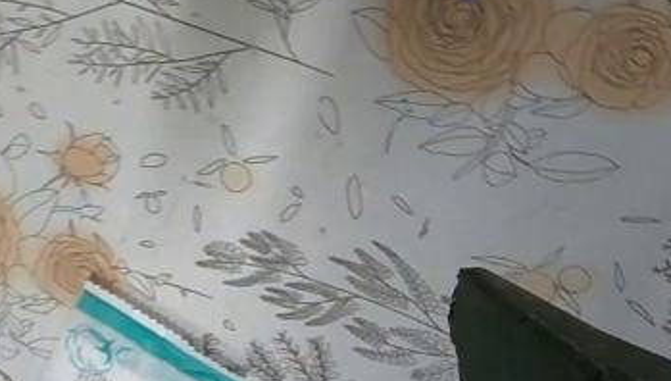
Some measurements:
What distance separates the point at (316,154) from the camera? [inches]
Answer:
9.4 inches
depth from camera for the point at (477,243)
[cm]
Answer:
24.1 centimetres
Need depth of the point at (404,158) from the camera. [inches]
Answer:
9.3 inches
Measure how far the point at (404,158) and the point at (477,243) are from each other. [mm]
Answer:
32 millimetres
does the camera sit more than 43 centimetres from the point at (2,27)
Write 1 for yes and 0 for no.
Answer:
0
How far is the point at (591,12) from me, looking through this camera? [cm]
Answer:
21.7 centimetres
